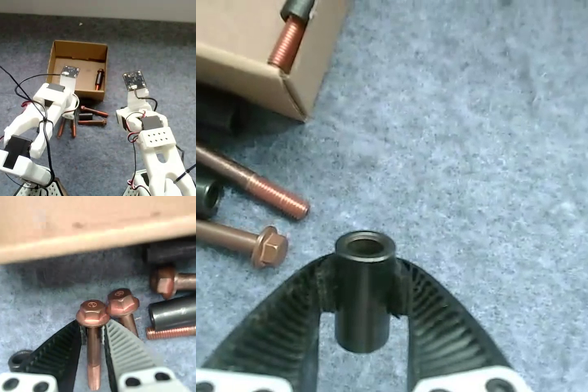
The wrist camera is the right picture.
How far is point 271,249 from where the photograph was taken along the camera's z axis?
16.1cm

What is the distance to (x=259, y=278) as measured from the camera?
0.568 ft

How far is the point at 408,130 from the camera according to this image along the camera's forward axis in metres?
0.182

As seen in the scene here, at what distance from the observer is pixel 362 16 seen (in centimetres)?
18.7

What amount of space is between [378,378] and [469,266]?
6.7cm

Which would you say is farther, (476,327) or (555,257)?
(555,257)

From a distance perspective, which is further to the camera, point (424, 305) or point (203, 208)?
point (203, 208)

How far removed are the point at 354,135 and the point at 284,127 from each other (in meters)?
0.035

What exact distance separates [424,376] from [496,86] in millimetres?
149

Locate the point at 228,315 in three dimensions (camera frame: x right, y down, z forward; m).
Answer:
(-0.076, 0.056, 0.171)

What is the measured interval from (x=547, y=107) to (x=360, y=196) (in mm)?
103

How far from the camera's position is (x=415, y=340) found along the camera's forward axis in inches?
3.52

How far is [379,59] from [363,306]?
12.5 centimetres

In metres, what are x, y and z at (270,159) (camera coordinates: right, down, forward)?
(-0.059, -0.018, 0.178)

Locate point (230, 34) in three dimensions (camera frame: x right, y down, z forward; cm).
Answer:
(-8.0, -8.0, 18.1)

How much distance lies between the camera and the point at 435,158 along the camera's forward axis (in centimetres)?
18.1

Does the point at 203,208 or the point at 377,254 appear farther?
the point at 203,208

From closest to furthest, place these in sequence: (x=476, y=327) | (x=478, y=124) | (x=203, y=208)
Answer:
1. (x=476, y=327)
2. (x=203, y=208)
3. (x=478, y=124)

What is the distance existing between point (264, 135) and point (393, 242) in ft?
0.320

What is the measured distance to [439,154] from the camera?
0.182 meters

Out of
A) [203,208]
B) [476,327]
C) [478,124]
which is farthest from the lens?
[478,124]

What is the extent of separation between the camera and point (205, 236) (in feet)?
0.544

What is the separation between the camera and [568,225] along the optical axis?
18.1cm
